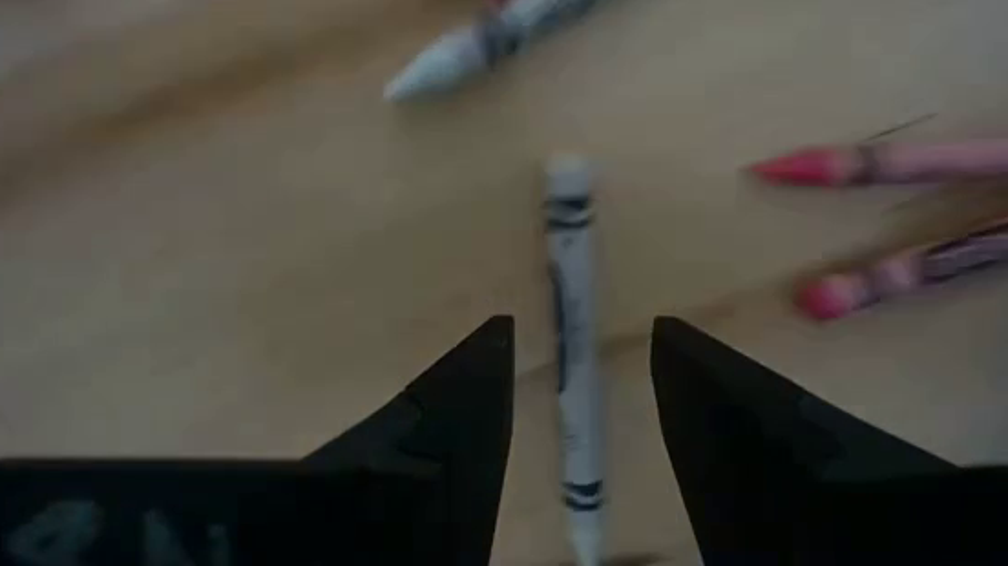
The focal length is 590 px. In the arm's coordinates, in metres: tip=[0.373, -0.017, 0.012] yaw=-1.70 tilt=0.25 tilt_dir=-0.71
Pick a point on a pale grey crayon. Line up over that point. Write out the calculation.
Pale grey crayon: at (572, 347)
Going straight down, the gripper lands at: (571, 323)
Error right in the picture ≈ 0.001 m
Error up in the picture ≈ -0.006 m
Picture right, in the arm's axes = (cos(yaw), sin(yaw)) = (cos(-1.70), sin(-1.70)) = (-0.129, -0.992)
Picture up, in the arm's axes = (-sin(yaw), cos(yaw)) = (0.992, -0.129)
Move = error right × picture right + error up × picture up = 0.001 × (-0.129, -0.992) + (-0.006) × (0.992, -0.129) = (-0.006, 0.000) m
Goal = tip + move = (0.373, -0.017) + (-0.006, 0.000) = (0.367, -0.017) m
Distance to move = √((-0.006)² + 0.000²) = 0.006 m
Lined up to begin with (within 0.02 m)? 0.006 < 0.02, so yes
